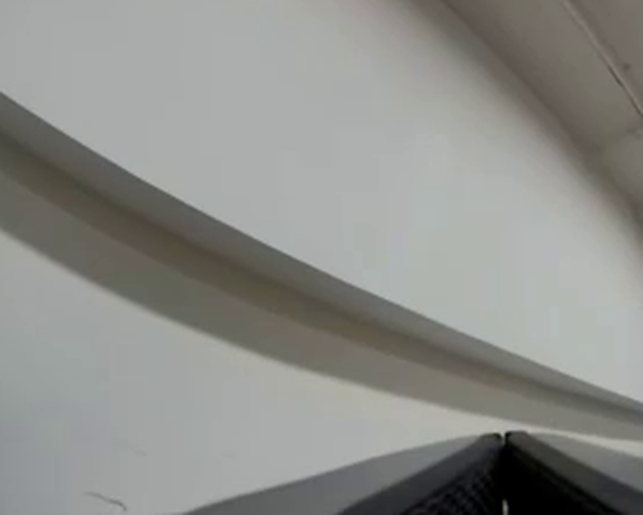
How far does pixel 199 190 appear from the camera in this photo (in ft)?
2.244

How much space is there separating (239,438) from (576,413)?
48.72 inches

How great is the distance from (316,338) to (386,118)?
629 millimetres

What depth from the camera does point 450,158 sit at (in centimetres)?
105.0

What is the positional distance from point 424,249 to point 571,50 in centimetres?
156.4

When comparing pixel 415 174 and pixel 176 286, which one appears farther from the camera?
pixel 415 174

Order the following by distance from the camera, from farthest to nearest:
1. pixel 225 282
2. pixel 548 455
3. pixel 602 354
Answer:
pixel 602 354 → pixel 225 282 → pixel 548 455

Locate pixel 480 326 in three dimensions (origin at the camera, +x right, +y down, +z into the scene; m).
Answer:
(0.397, 0.184, 0.838)

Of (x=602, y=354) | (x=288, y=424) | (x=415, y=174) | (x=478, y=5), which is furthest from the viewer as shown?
(x=478, y=5)

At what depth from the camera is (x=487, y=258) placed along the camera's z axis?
946mm

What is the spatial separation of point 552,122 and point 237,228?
73.21 inches

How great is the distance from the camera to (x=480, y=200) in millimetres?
1040

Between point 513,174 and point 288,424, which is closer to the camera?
point 288,424

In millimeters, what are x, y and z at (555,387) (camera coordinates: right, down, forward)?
(817, 501, 1047)

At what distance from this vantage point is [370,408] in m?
0.824

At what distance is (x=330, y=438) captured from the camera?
76.2 cm

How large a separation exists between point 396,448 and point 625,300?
4.721 ft

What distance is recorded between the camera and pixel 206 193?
2.258 feet

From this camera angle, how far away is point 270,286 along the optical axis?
0.846 meters

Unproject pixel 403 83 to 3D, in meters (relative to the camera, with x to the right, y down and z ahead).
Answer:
(0.229, -0.573, 1.084)

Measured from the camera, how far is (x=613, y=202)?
172.3 cm

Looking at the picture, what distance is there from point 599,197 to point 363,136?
65.03 inches

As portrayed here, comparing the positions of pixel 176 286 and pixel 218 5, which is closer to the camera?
pixel 176 286
